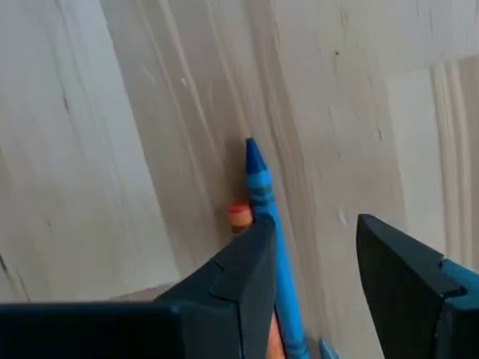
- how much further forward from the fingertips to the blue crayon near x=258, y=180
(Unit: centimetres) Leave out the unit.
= 1.4
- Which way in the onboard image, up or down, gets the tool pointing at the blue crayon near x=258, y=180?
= up
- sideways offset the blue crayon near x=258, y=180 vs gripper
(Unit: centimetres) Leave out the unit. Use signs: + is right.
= -2.1
